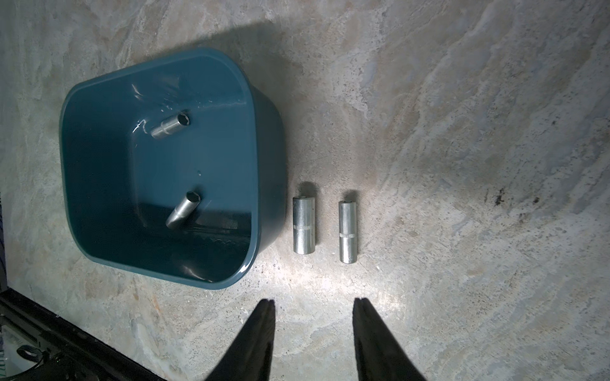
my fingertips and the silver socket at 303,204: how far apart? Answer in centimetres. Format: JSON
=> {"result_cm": 9.3}
